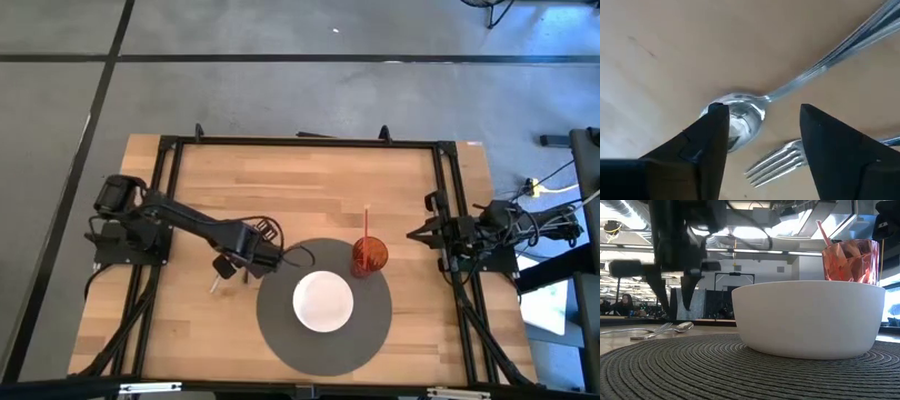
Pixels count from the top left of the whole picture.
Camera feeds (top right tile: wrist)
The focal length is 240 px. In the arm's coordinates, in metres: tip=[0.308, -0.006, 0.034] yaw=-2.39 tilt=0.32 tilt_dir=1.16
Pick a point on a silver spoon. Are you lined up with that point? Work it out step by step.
Silver spoon: pixel (742, 115)
Going straight down, the gripper lands at: (782, 70)
Error right in the picture ≈ -0.026 m
Error up in the picture ≈ -0.038 m
Picture right, in the arm's axes = (cos(yaw), sin(yaw)) = (cos(-2.39), sin(-2.39)) = (-0.731, -0.683)
Picture up, in the arm's axes = (-sin(yaw), cos(yaw)) = (0.683, -0.731)
Move = error right × picture right + error up × picture up = -0.026 × (-0.731, -0.683) + (-0.038) × (0.683, -0.731) = (-0.007, 0.046) m
Goal = tip + move = (0.308, -0.006) + (-0.007, 0.046) = (0.301, 0.040) m
Length of the move = √((-0.007)² + 0.046²) = 0.047 m
Lined up (within 0.02 m)? 0.047 ≥ 0.02, so no
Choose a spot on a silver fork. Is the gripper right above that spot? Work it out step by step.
Silver fork: pixel (779, 157)
Going straight down, the gripper lands at: (782, 70)
Error right in the picture ≈ 0.003 m
Error up in the picture ≈ -0.078 m
Picture right, in the arm's axes = (cos(yaw), sin(yaw)) = (cos(-2.39), sin(-2.39)) = (-0.731, -0.683)
Picture up, in the arm's axes = (-sin(yaw), cos(yaw)) = (0.683, -0.731)
Move = error right × picture right + error up × picture up = 0.003 × (-0.731, -0.683) + (-0.078) × (0.683, -0.731) = (-0.055, 0.055) m
Goal = tip + move = (0.308, -0.006) + (-0.055, 0.055) = (0.253, 0.049) m
Length of the move = √((-0.055)² + 0.055²) = 0.078 m
Lined up (within 0.02 m)? 0.078 ≥ 0.02, so no
